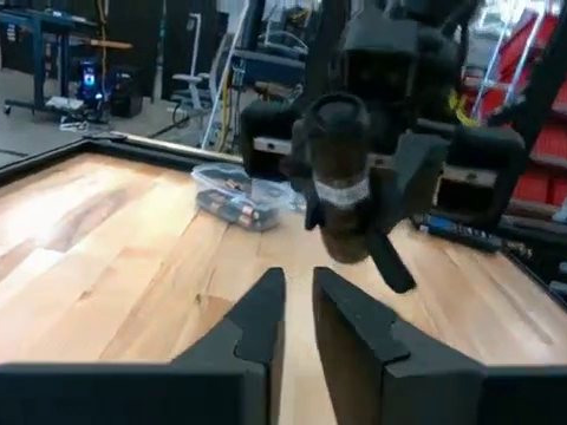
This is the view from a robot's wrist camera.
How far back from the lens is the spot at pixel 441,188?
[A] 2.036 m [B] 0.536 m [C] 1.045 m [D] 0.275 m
D
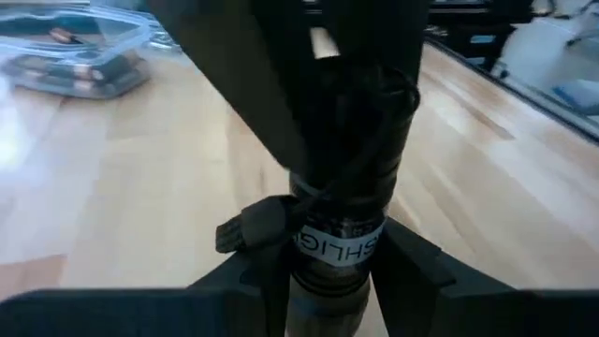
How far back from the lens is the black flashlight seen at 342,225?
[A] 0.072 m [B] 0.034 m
A
